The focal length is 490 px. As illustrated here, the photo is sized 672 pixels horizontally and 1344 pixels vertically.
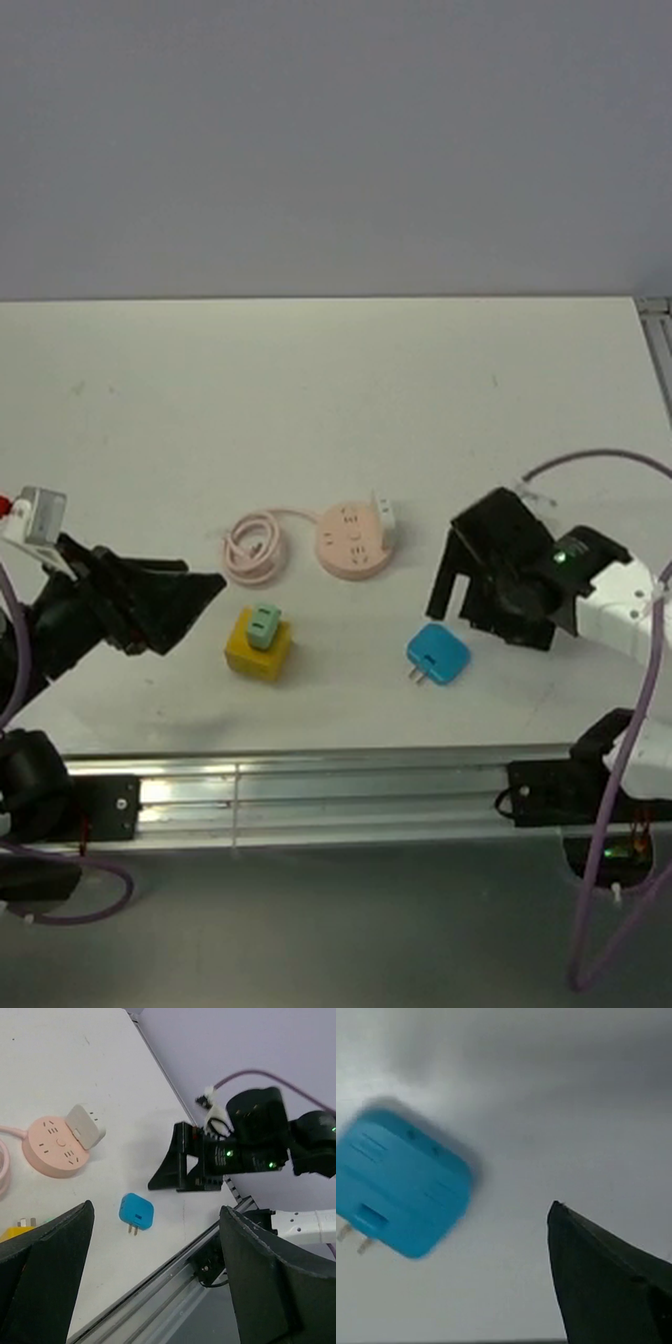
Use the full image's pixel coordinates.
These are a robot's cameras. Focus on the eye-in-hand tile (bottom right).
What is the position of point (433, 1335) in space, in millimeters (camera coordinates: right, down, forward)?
(-40, 90, 275)

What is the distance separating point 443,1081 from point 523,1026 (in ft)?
0.129

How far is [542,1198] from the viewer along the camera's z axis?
0.747 ft

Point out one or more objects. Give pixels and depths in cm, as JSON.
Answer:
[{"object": "blue plug", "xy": [392, 1178], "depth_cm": 20.6}]

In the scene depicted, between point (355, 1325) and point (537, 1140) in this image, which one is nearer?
point (537, 1140)

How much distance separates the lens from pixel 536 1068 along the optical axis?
19.8 centimetres

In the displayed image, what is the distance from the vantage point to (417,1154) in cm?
20.0

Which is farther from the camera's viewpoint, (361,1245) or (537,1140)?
(361,1245)

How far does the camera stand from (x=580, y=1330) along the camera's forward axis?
0.407ft

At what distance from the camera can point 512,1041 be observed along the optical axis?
0.193 metres

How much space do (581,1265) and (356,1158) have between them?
4.67 inches

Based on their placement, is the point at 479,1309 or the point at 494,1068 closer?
the point at 494,1068

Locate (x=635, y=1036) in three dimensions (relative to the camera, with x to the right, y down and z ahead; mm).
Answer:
(49, -53, 192)

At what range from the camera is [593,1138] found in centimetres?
21.2

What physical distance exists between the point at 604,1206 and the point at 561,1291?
0.093 metres

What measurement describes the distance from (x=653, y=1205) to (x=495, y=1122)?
3.12 inches

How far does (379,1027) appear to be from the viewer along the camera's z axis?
7.53 inches

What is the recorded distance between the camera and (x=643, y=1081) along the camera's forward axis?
20.0 cm
